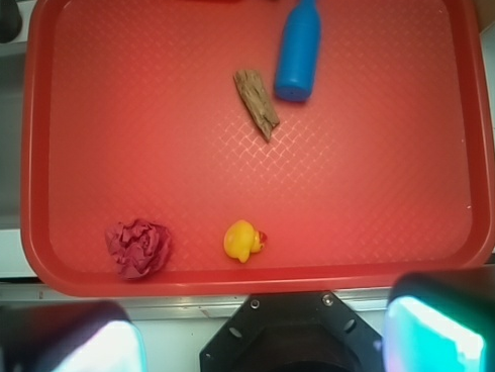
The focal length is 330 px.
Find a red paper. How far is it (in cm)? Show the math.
Location: (138, 249)
Endpoints: (112, 257), (170, 235)
Size in the image = √((170 - 112)² + (257 - 235)²) = 62 px
Physical size ≈ 4.5 cm
Distance from the camera = focal length · physical size / size in the image = 330 · 4.5 / 62 = 24.0 cm
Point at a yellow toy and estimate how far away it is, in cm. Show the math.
Location: (242, 241)
Endpoints: (230, 257), (254, 227)
Size in the image = √((254 - 230)² + (257 - 227)²) = 38 px
Physical size ≈ 2.9 cm
Distance from the camera = focal length · physical size / size in the image = 330 · 2.9 / 38 = 25.2 cm
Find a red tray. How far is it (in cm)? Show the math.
Location: (385, 159)
Endpoints: (23, 129), (490, 119)
Size in the image = √((490 - 23)² + (129 - 119)²) = 467 px
Physical size ≈ 38.0 cm
Distance from the camera = focal length · physical size / size in the image = 330 · 38.0 / 467 = 26.9 cm
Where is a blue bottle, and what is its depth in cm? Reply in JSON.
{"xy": [300, 42], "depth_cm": 25.5}
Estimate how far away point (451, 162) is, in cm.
27.4
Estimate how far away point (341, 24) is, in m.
0.280
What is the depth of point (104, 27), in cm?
27.7
